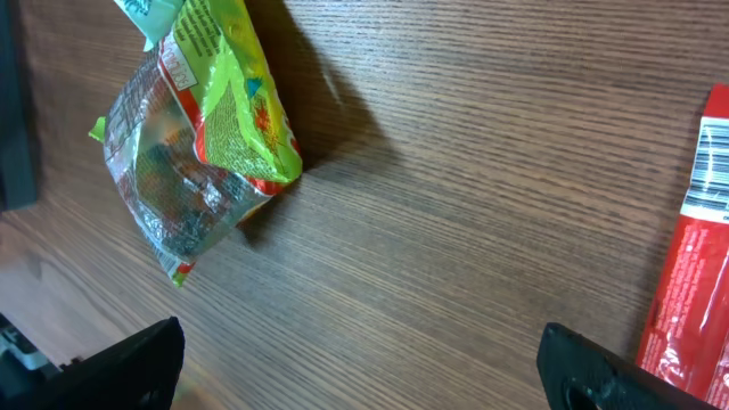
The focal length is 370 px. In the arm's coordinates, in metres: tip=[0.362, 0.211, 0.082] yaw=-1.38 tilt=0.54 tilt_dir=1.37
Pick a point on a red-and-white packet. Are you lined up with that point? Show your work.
Red-and-white packet: pixel (685, 343)
Where the gripper would land: (457, 238)
Error right in the picture ≈ 0.086 m
Error up in the picture ≈ -0.022 m
Picture right, in the arm's axes = (cos(yaw), sin(yaw)) = (cos(-1.38), sin(-1.38)) = (0.190, -0.982)
Picture up, in the arm's axes = (-sin(yaw), cos(yaw)) = (0.982, 0.190)
Move = error right × picture right + error up × picture up = 0.086 × (0.190, -0.982) + (-0.022) × (0.982, 0.190) = (-0.005, -0.089) m
Target = tip + move = (0.362, 0.211) + (-0.005, -0.089) = (0.357, 0.122) m
Length of the move = √((-0.005)² + (-0.089)²) = 0.089 m
Lined up (within 0.02 m)? 0.089 ≥ 0.02, so no
